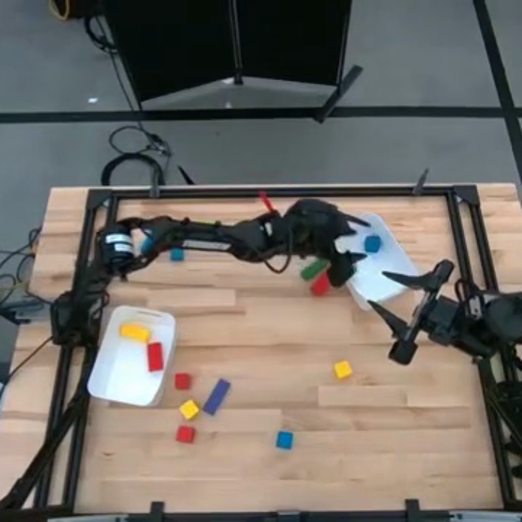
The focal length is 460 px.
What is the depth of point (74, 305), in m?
0.865
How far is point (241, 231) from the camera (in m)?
0.841
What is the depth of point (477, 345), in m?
0.722
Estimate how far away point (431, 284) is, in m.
0.746
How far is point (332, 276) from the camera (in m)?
0.921
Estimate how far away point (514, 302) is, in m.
0.675
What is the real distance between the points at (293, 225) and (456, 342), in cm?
33.9
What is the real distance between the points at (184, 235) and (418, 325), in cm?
40.7
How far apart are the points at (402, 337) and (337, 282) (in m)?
0.211
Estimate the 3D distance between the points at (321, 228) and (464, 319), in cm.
32.1
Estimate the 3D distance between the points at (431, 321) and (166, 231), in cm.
43.6
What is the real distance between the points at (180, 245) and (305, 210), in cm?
23.1
